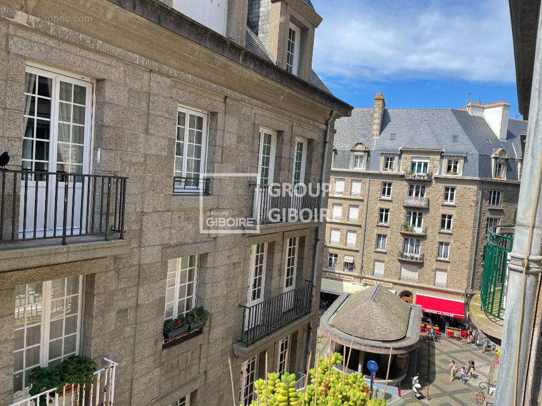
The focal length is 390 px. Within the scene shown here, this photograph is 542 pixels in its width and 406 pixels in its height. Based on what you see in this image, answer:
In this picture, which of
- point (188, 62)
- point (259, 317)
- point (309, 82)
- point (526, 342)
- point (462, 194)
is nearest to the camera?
point (526, 342)

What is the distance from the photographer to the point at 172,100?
275 inches

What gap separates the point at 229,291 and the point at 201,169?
2890 mm

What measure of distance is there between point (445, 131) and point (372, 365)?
100 ft

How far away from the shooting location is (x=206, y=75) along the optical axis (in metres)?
7.56

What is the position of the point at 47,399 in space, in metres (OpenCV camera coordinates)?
(-2.90, 2.56, 5.07)

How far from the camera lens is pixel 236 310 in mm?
9305

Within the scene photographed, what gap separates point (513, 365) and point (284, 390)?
2.06 m

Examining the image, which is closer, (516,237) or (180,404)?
(516,237)

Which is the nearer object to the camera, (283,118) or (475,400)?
(283,118)

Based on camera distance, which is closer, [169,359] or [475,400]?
[169,359]

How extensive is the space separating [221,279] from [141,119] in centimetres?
396

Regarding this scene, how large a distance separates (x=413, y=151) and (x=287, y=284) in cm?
2499

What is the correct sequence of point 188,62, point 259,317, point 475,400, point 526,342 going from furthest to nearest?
point 475,400
point 259,317
point 188,62
point 526,342

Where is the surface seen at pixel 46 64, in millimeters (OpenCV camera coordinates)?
(-2977, -1839, 5191)

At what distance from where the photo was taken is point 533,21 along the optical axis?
5.05m

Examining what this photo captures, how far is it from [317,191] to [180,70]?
6675 mm

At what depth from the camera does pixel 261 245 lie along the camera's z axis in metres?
10.8

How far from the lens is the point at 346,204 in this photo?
116 feet

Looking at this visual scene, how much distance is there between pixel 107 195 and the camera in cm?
583

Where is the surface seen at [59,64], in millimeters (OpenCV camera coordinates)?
(-2809, -1846, 5191)

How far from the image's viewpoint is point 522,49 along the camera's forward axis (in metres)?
6.04

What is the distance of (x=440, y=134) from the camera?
111ft
